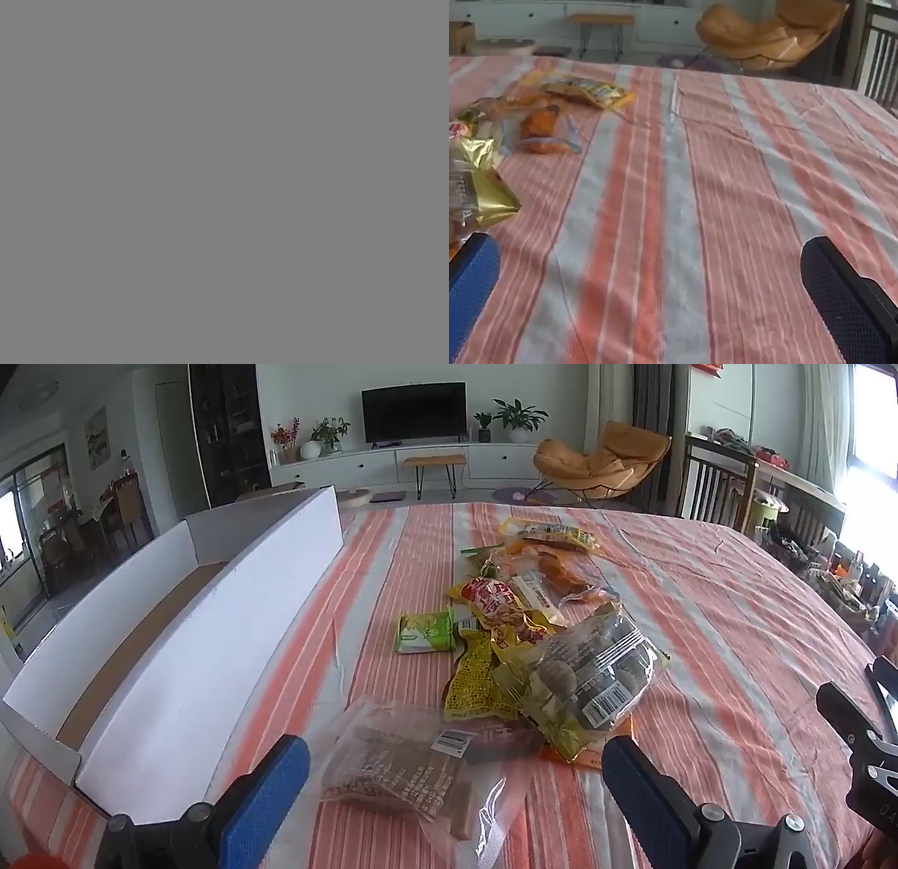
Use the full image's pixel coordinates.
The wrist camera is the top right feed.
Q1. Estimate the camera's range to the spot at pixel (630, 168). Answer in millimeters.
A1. 357 mm.

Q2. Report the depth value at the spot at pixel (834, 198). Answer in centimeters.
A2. 34.7 cm.

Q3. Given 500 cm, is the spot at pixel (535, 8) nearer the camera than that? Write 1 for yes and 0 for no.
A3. 1

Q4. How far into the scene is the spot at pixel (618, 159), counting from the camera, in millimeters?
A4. 372 mm.

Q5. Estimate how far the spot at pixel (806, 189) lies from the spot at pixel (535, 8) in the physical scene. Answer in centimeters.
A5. 285.5 cm.

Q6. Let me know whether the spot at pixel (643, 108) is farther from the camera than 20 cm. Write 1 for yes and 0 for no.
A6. 1

